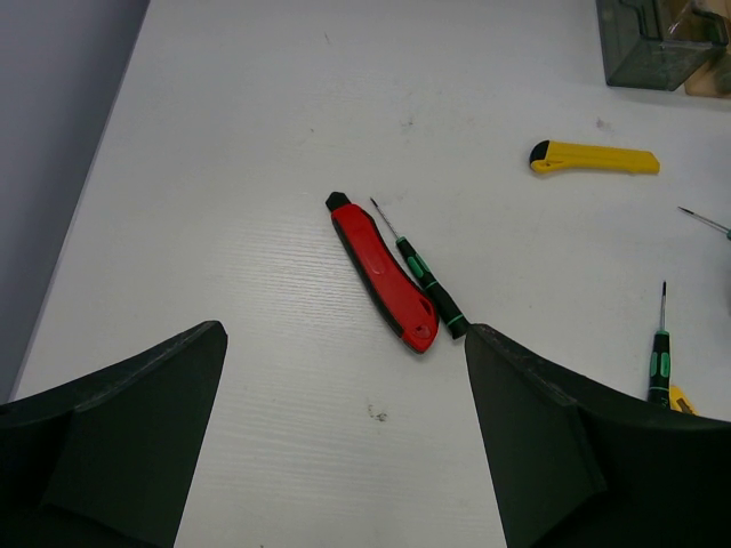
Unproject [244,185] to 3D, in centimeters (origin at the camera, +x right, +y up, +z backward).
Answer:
(-10.4, 8.7, -40.1)

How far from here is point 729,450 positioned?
45mm

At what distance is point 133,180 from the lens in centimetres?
39.9

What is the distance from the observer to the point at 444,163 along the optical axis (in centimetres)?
41.4

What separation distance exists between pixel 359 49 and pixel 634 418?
46.3 centimetres

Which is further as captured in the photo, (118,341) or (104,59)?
(104,59)

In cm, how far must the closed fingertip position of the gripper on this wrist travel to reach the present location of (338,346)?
21.4

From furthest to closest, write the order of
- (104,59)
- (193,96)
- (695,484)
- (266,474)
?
(104,59)
(193,96)
(266,474)
(695,484)

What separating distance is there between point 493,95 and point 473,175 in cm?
9.5

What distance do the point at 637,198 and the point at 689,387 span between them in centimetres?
17.2

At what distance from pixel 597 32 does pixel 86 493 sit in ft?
1.901

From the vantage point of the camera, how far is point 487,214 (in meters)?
0.400

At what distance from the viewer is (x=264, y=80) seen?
1.432 ft

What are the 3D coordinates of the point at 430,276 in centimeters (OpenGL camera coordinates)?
(5.6, 0.4, -36.2)

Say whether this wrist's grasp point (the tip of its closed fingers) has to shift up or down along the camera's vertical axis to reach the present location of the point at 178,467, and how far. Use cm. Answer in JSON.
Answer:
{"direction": "down", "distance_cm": 3.1}

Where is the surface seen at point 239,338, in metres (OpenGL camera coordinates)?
(-0.097, -0.046, -0.359)

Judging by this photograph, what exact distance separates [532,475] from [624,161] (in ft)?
1.344

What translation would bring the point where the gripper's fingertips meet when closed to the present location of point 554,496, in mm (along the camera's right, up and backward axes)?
(42, -24, 65)

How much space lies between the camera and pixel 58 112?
0.417 meters

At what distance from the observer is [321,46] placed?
45.1 cm

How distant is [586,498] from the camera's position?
0.072m

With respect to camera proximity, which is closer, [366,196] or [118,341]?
[118,341]

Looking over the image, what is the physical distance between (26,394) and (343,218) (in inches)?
11.17

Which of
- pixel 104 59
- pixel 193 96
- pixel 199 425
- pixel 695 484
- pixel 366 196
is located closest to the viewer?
pixel 695 484

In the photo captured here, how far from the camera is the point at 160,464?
10.4 cm

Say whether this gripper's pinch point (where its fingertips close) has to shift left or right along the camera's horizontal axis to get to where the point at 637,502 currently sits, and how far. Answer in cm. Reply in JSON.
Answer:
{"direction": "right", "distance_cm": 4.4}
